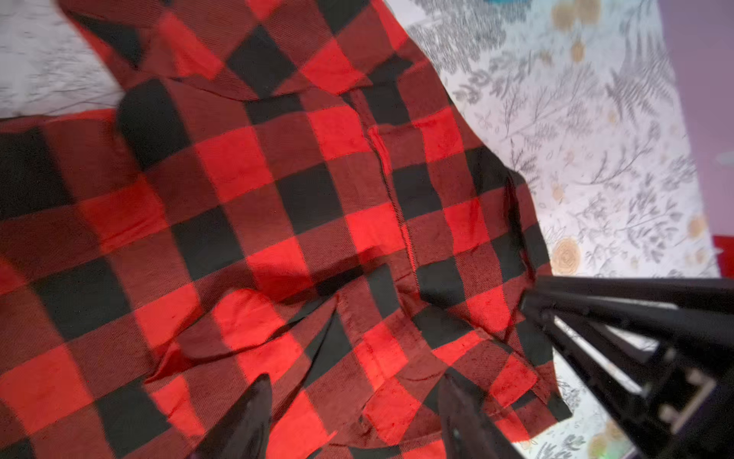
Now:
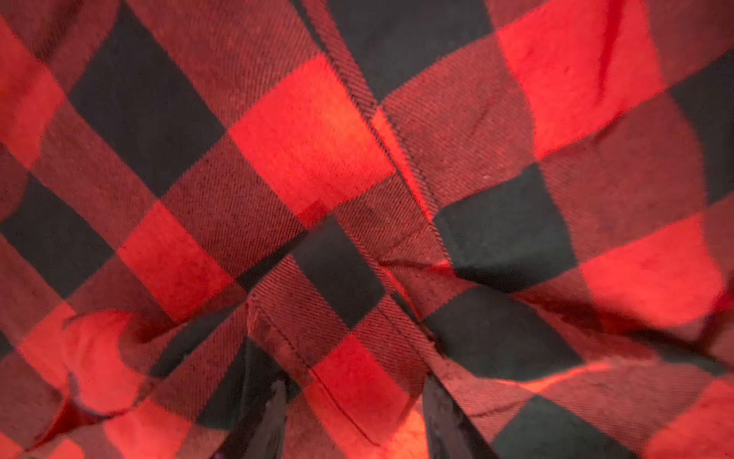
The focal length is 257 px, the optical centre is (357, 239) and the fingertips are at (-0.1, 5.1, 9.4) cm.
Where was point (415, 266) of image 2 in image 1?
[406, 291]
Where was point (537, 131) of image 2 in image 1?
[454, 244]
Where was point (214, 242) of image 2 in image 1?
[313, 262]
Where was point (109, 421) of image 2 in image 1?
[242, 352]
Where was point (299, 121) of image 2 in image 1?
[376, 220]
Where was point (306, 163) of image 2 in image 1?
[372, 236]
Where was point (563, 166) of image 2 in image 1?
[461, 259]
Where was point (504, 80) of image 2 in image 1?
[445, 224]
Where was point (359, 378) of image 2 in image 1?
[384, 341]
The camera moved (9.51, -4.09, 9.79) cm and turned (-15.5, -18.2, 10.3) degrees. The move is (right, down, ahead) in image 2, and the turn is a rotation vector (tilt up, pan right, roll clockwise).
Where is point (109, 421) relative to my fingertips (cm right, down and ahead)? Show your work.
Same point in image 1: (242, 352)
Lens distortion: small
Corrected for the turn = (242, 352) rotated by (15.5, 18.2, -10.3) degrees = (348, 280)
Parallax in x = 348 - 109 = 239 px
Pixels from centre = 348 - 357 = -9 px
Depth = (focal length · move right - pixels from centre · move ahead) / parallax = (257 · 9.51 - (-9) · 9.79) / 239 = (2444.07 - (-88.11)) / 239 = 2532.18 / 239 = 10.6 cm
Right of the camera ≈ -10.3 cm
Down from the camera ≈ 7.0 cm
From the fingertips = (right, down, depth) - fingertips = (-10.3, 7.0, 10.6) - (-0.1, 5.1, 9.4) = (-10.2, 1.9, 1.2) cm
Is that point where the fingertips would close? no
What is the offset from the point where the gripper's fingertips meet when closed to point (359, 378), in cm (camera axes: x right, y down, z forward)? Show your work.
Same point in image 1: (384, 341)
Lens distortion: small
Corrected for the turn = (384, 341) rotated by (15.5, 18.2, -10.3) degrees = (480, 258)
Parallax in x = 480 - 359 = 121 px
Pixels from centre = 480 - 357 = 123 px
Depth = (focal length · move right - pixels from centre · move ahead) / parallax = (257 · 9.51 - 123 · 9.79) / 121 = (2444.07 - 1204.17) / 121 = 1239.9 / 121 = 10.2 cm
Right of the camera ≈ 0.1 cm
Down from the camera ≈ 5.1 cm
From the fingertips = (right, down, depth) - fingertips = (0.1, 5.1, 10.2) - (-0.1, 5.1, 9.4) = (0.2, 0.0, 0.8) cm
Is that point where the fingertips would close? maybe
